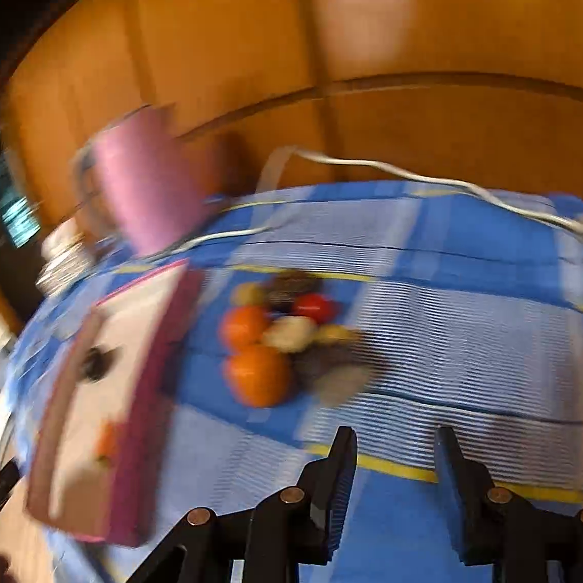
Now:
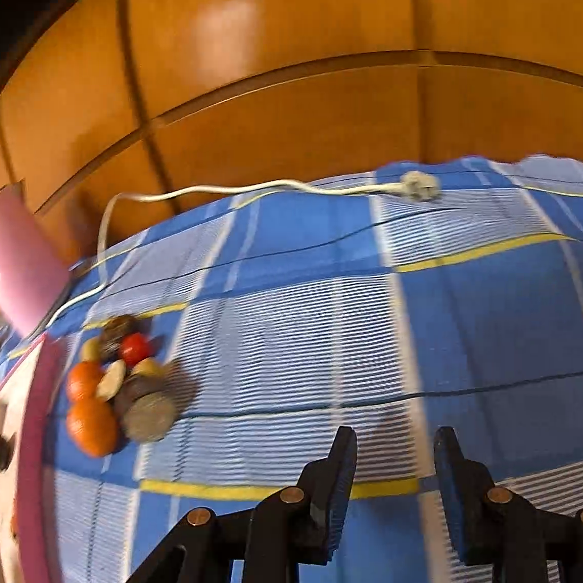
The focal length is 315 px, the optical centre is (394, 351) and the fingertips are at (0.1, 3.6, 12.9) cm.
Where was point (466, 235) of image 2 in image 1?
out of view
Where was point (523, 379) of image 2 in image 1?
out of view
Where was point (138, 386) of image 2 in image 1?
[340, 351]
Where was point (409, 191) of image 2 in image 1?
out of view
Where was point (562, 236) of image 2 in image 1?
out of view
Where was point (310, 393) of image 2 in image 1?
[502, 400]
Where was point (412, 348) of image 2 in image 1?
out of view
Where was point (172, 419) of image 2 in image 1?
[357, 390]
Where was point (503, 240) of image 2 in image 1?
out of view
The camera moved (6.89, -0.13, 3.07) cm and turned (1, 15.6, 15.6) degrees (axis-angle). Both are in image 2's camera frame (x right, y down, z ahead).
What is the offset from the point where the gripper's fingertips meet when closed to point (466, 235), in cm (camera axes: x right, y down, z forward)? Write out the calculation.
In image 1: out of view, so can't triangulate
Depth by eye ≈ 22.3 cm
Right of the camera ≈ 5.4 cm
Down from the camera ≈ -8.8 cm
From the fingertips = (right, down, depth) - fingertips = (5.4, -8.8, 22.3) - (0.1, 3.6, 12.9) = (5.3, -12.4, 9.4) cm
Between the fingers? no
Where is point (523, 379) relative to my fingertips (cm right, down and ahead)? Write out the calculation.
In image 1: out of view, so can't triangulate
Depth by eye ≈ 16.4 cm
Right of the camera ≈ 7.2 cm
Down from the camera ≈ 1.6 cm
From the fingertips = (right, down, depth) - fingertips = (7.2, 1.6, 16.4) - (0.1, 3.6, 12.9) = (7.1, -2.0, 3.5) cm
Between the fingers? no
